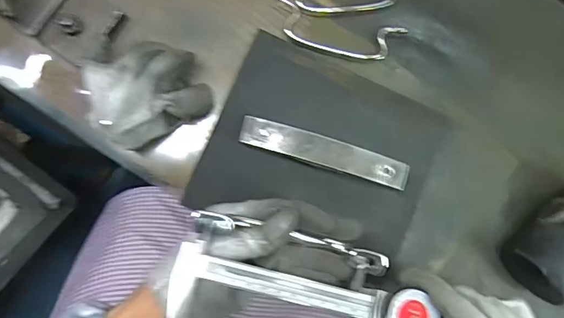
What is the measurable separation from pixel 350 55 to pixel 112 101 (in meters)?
0.216

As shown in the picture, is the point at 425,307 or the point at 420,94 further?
the point at 420,94

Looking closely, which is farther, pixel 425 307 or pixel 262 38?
pixel 262 38

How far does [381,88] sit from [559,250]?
0.714ft

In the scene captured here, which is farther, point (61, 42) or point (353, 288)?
point (61, 42)

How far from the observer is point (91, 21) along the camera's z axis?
16.02 inches

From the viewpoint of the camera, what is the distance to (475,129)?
0.426 metres

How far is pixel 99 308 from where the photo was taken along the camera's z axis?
0.304 meters

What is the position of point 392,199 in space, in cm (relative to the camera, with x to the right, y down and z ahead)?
(10.6, 3.8, 40.9)

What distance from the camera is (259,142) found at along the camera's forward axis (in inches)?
14.83

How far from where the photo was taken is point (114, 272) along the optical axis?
502 mm

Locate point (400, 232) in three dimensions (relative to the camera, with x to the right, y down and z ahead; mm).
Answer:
(116, 72, 415)

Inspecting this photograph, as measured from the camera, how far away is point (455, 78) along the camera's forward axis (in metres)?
0.430

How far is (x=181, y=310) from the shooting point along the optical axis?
0.881 feet

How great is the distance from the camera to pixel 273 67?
422 mm

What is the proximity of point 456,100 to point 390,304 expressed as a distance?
236mm

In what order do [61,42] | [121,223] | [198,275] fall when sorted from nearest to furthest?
[198,275]
[61,42]
[121,223]

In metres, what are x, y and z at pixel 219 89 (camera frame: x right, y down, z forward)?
(-0.058, -0.064, 0.422)

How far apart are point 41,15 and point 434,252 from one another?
0.407 m

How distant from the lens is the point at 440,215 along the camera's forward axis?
16.57 inches

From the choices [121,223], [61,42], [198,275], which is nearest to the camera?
[198,275]

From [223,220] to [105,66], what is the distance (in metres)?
0.163

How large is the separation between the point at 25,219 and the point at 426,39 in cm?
52.1
